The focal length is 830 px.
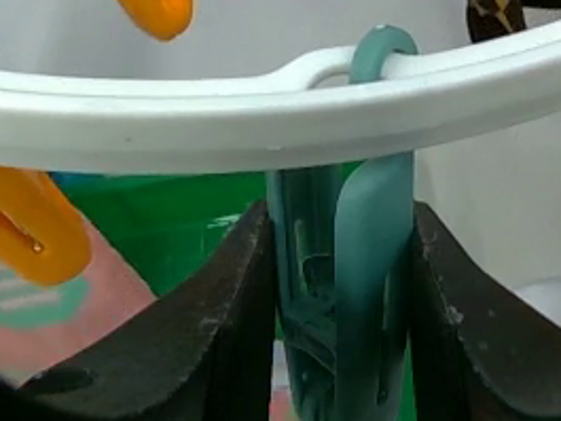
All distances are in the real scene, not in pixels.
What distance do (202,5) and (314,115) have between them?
2.201ft

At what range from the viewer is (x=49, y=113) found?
0.310 feet

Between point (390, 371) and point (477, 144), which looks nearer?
point (390, 371)

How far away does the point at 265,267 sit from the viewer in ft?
0.41

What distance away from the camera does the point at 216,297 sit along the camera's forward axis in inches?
4.11

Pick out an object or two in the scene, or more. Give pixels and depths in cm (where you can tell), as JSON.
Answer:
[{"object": "teal clip", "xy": [348, 354], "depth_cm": 13.4}, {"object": "hanger", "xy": [314, 87]}]

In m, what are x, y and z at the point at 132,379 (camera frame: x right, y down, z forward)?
(-0.014, 0.015, 0.080)

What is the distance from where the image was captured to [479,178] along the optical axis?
589 mm

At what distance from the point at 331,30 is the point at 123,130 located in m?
0.61

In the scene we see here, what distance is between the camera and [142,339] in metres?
0.09

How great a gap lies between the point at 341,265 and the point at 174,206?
0.50m

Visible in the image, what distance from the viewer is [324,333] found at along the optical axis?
0.453ft

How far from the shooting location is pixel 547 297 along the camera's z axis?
52.3 cm

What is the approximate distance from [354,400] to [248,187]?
0.46 metres

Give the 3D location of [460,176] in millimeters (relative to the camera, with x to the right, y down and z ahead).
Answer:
(131, -25, 595)

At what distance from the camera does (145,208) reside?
61.7 cm
